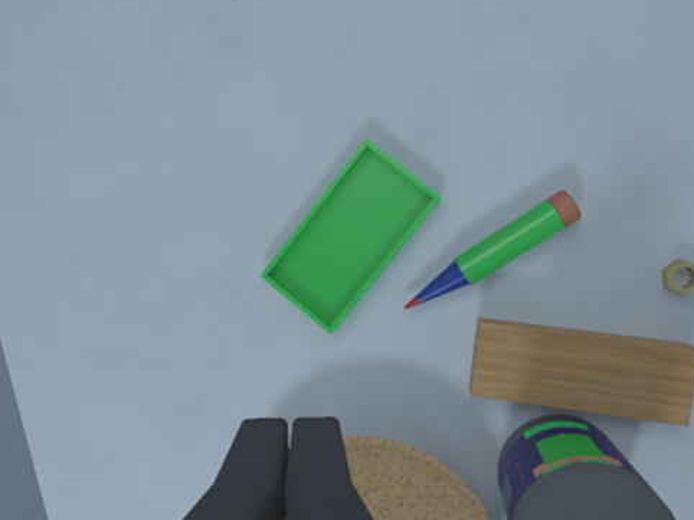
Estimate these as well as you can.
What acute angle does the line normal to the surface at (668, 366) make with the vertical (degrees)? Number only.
0

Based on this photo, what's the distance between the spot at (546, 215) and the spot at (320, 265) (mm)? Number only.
121

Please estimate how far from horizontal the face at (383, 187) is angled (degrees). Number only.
0

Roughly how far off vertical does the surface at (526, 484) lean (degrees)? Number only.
0

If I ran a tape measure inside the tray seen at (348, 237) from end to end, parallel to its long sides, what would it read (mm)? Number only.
88

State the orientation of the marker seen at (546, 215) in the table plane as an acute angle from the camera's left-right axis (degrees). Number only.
33

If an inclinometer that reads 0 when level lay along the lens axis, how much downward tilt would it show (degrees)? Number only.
82

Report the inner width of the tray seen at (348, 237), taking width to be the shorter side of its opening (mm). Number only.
45

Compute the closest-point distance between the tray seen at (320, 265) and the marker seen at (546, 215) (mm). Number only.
21

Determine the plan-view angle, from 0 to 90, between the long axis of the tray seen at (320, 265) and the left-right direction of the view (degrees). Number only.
51

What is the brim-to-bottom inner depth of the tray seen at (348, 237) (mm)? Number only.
8

